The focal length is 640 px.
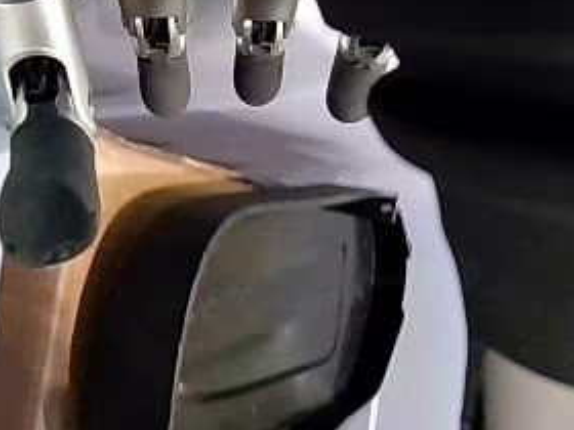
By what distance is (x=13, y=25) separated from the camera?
0.103 metres

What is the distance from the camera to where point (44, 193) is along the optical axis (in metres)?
0.096

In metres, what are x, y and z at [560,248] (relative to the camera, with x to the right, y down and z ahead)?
(0.025, 0.003, 0.063)

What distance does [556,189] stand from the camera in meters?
0.059

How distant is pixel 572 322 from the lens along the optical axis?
0.068 m

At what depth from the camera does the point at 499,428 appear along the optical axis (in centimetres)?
8.2

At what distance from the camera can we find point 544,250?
0.064 m

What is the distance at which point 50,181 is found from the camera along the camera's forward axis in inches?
3.81

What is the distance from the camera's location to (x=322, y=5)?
72 millimetres

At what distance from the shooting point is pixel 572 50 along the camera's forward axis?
0.177 ft
